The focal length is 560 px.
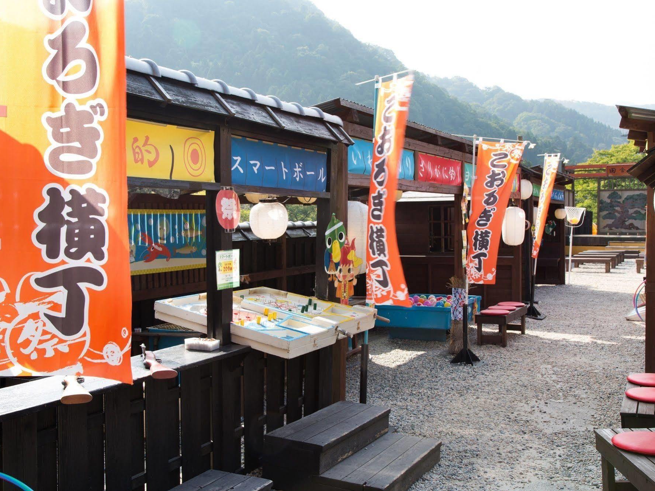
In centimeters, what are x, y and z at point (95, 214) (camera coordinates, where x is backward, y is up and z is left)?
(-281, 15, 116)

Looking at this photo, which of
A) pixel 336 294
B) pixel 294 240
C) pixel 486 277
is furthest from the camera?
pixel 294 240

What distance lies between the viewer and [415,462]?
5114 mm

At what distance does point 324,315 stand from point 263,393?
1.25 m

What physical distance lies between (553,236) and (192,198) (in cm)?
1655

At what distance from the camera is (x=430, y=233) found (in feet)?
47.0

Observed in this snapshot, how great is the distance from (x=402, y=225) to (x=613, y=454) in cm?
1054

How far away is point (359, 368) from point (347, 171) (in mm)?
3774

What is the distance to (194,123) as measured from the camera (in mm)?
4970

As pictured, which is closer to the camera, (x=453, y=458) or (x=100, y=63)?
(x=100, y=63)

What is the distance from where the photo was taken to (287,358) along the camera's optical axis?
5455 mm

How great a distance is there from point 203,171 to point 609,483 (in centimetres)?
426

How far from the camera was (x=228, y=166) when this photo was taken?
535 cm

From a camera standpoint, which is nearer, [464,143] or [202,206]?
[202,206]

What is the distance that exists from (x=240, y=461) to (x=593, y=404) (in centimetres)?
464

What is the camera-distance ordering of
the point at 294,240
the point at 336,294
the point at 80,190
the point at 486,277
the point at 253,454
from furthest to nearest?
the point at 294,240
the point at 486,277
the point at 336,294
the point at 253,454
the point at 80,190

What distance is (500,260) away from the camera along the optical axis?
14.5m

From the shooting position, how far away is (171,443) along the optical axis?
473cm

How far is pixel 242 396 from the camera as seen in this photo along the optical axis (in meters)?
6.28

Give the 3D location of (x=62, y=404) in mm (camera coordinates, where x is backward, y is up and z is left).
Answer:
(-3779, -1069, 1784)

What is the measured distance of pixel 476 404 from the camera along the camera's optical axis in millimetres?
7402

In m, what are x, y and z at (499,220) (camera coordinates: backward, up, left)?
(-9.77, 0.44, -2.98)

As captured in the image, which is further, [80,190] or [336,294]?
[336,294]
